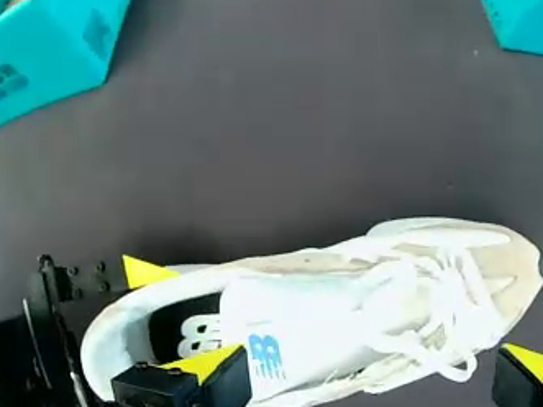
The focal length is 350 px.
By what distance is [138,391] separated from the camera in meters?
0.07

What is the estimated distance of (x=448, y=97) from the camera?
0.27m

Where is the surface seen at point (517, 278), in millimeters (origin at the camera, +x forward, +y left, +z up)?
(167, -146, -45)

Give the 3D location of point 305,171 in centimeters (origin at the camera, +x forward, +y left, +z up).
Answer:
(26.9, -2.7, 2.5)

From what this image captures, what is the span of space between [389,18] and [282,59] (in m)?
0.12

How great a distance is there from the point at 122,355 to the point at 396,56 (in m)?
0.31

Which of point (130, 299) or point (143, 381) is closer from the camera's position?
point (143, 381)

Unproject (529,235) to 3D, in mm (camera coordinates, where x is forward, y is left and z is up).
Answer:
(229, -211, -25)

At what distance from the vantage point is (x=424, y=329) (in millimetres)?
153

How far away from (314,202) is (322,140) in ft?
0.17

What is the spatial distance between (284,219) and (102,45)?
267 millimetres

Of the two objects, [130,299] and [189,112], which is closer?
[130,299]

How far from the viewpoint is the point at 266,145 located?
279 millimetres

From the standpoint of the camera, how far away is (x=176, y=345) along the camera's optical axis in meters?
0.21

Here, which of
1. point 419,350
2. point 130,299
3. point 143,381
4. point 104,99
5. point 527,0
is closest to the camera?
point 143,381

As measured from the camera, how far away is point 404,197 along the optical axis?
0.829ft

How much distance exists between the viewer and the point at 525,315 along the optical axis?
21.4 cm

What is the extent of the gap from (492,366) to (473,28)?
329mm

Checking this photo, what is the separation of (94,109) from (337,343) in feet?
1.05

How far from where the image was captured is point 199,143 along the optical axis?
0.29 m

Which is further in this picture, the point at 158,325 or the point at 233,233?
the point at 233,233

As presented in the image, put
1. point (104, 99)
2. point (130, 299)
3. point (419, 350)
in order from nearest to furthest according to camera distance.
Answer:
point (419, 350), point (130, 299), point (104, 99)

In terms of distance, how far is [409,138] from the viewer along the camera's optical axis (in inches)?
10.36
